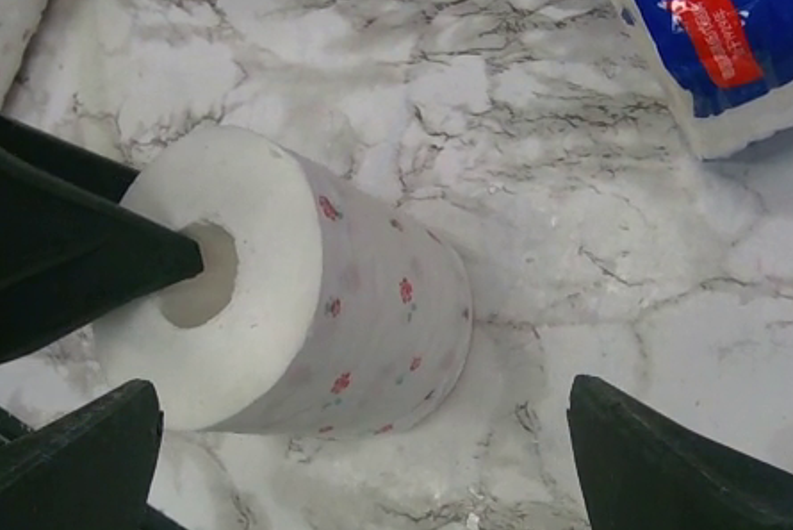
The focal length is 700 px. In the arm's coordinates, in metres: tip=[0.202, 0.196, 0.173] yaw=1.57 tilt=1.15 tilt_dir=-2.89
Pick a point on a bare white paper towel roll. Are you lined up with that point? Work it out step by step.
Bare white paper towel roll: at (323, 323)
Where the gripper would land if lowered vertically: (572, 420)
Gap right in the image: about -0.044 m
Gap up in the image: about 0.028 m
Image right, in the arm's axes = (cos(yaw), sin(yaw)) = (cos(1.57), sin(1.57)) = (0.001, 1.000)
Image up, in the arm's axes = (-sin(yaw), cos(yaw)) = (-1.000, 0.001)
Move = gap right * image right + gap up * image up = -0.044 * (0.001, 1.000) + 0.028 * (-1.000, 0.001) = (-0.028, -0.044) m
Goal = tip + move = (0.202, 0.196) + (-0.028, -0.044) = (0.174, 0.152) m
Distance to move = sqrt((-0.028)^2 + (-0.044)^2) = 0.052 m
Lined up (within 0.02 m)? 0.052 >= 0.02, so no
